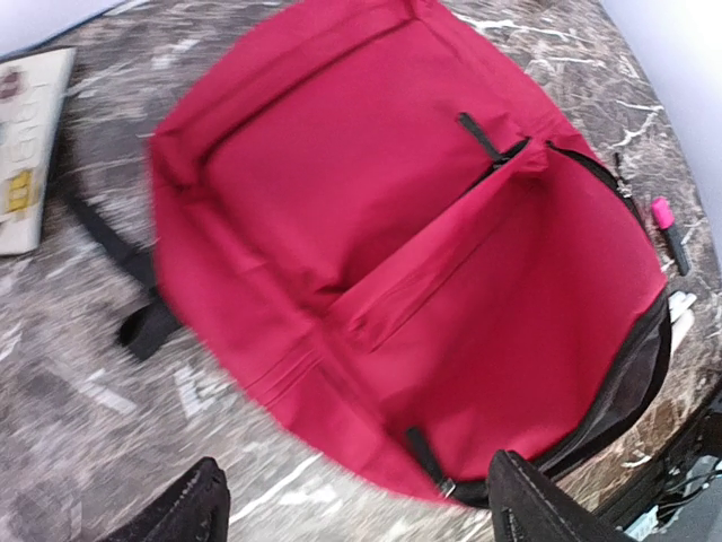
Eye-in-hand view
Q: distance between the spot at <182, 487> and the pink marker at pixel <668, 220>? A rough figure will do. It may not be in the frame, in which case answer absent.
52 centimeters

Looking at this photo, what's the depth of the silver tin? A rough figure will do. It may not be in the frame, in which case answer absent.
absent

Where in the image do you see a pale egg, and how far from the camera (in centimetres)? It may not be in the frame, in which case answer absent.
absent

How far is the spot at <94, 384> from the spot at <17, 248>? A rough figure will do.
14 centimeters

